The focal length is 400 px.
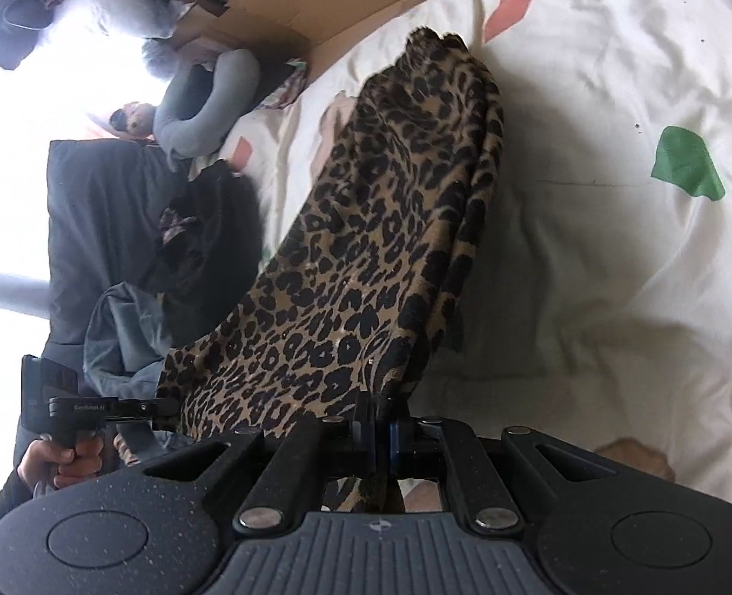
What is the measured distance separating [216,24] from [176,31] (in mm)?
99

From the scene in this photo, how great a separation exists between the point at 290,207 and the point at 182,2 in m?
0.532

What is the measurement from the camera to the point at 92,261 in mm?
766

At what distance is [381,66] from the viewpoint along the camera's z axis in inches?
16.82

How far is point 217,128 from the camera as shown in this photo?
0.693 metres

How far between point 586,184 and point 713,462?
0.562 ft

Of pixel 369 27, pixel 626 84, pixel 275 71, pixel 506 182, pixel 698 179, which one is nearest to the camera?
pixel 698 179

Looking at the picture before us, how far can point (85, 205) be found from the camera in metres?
0.735

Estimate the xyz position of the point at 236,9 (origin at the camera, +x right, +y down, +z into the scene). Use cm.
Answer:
(-24.7, -53.4, 58.6)

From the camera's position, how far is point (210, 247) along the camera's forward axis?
1.920 feet

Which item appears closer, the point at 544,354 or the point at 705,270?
the point at 705,270

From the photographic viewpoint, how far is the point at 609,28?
0.197 m

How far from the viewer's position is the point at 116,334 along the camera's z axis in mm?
758

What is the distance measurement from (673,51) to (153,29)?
2.793ft

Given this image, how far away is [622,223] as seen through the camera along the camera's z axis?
0.188 m

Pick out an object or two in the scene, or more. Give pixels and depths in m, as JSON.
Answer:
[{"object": "grey neck pillow", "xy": [203, 101], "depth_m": 0.733}]

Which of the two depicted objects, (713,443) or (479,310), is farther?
(479,310)

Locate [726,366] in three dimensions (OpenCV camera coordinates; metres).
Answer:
(0.165, 0.030, 0.128)
